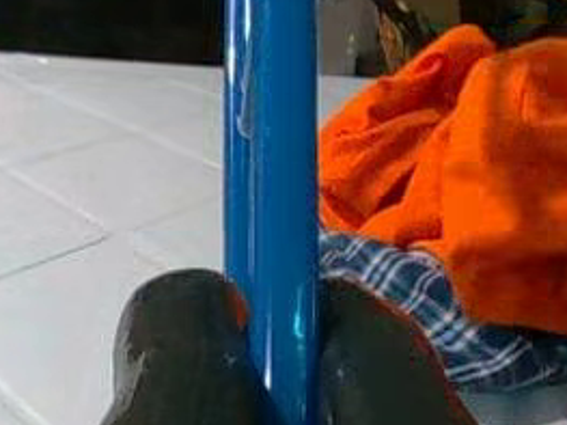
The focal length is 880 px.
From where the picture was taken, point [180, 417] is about 6.6 cm away.
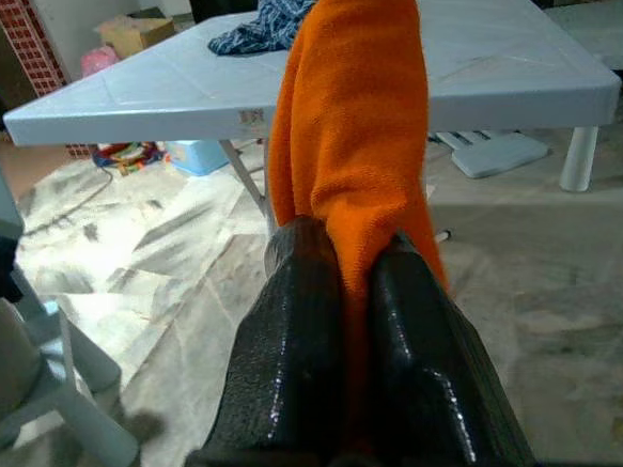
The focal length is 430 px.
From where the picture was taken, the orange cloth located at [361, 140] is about 9.0 cm away.
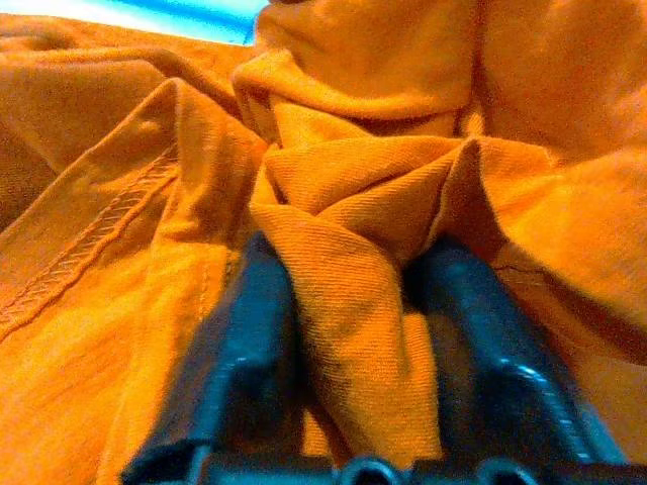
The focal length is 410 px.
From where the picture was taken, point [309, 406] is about 6.8 cm away.
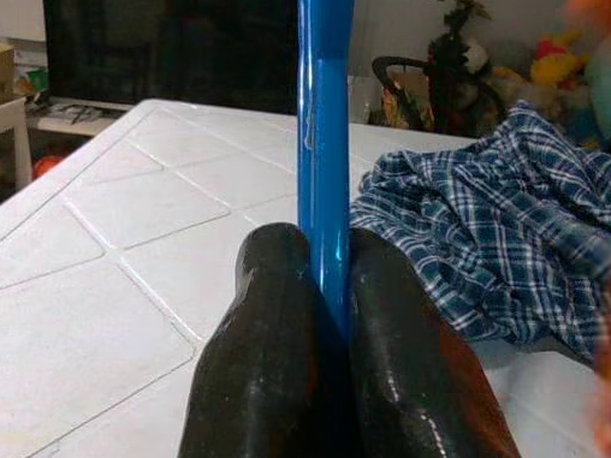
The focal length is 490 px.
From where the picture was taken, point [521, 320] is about 29.0 cm away.
